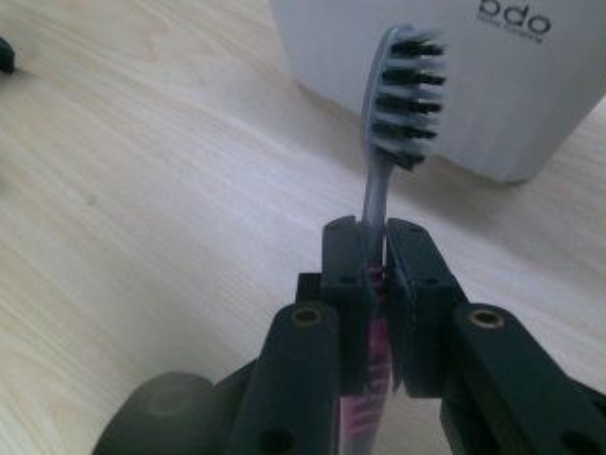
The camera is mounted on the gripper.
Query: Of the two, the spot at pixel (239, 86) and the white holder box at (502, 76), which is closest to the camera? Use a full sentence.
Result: Of the spot at pixel (239, 86) and the white holder box at (502, 76), the camera is closer to the white holder box at (502, 76).
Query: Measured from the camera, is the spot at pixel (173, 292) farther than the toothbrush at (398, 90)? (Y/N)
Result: Y
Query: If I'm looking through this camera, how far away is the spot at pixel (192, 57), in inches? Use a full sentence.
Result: Along the camera's viewing axis, the spot at pixel (192, 57) is 9.8 inches out.
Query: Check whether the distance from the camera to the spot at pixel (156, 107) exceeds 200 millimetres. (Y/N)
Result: Y
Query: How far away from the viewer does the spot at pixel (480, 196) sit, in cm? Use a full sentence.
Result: From the viewpoint of this photo, the spot at pixel (480, 196) is 19.0 centimetres away.
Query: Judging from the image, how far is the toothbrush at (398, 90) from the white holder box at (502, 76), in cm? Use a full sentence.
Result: The toothbrush at (398, 90) and the white holder box at (502, 76) are 6.3 centimetres apart.
